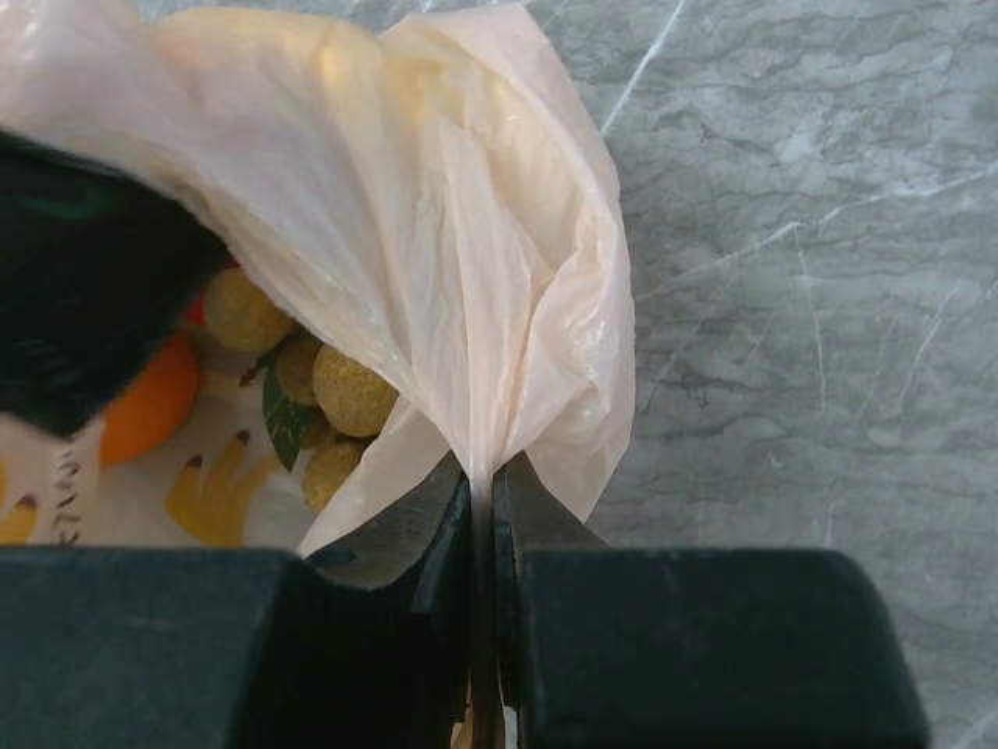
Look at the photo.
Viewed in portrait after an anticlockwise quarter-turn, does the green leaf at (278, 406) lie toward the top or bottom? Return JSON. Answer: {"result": "bottom"}
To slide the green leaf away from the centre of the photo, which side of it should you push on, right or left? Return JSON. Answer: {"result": "right"}
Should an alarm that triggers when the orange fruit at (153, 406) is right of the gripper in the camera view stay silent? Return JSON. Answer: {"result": "yes"}
